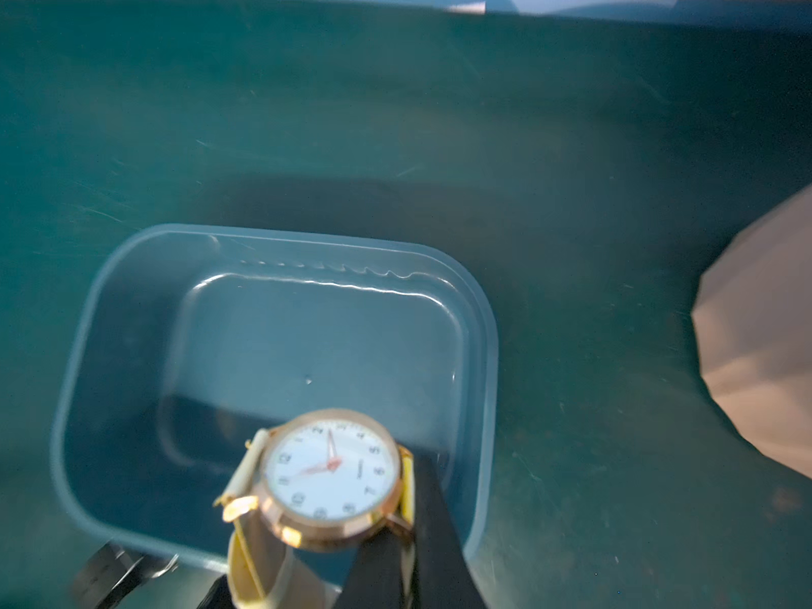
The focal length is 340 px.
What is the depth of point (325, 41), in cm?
29.4
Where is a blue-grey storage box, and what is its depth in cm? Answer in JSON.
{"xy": [241, 328], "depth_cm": 25.1}
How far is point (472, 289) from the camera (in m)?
0.181
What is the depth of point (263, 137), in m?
0.287
